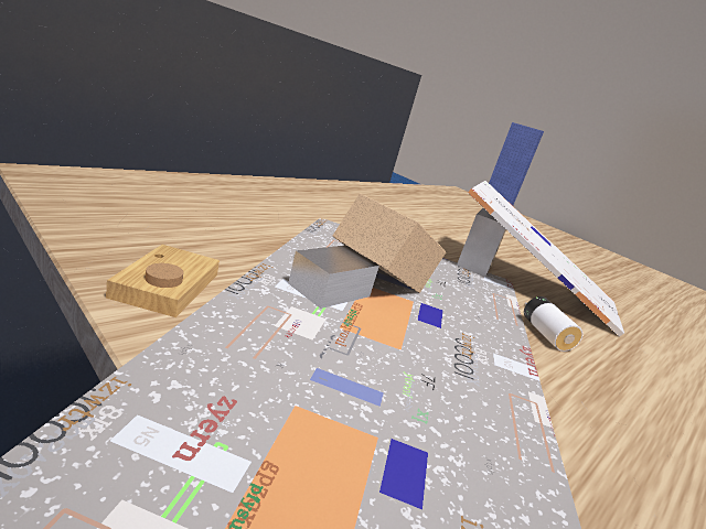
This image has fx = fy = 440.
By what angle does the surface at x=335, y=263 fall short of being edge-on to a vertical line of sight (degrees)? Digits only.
90
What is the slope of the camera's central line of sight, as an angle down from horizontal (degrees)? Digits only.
22
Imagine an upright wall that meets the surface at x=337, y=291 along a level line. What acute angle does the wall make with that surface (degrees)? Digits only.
0
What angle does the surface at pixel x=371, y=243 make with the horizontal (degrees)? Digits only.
63
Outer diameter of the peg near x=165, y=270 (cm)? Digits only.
2
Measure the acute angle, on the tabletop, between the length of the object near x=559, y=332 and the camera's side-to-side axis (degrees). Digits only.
79
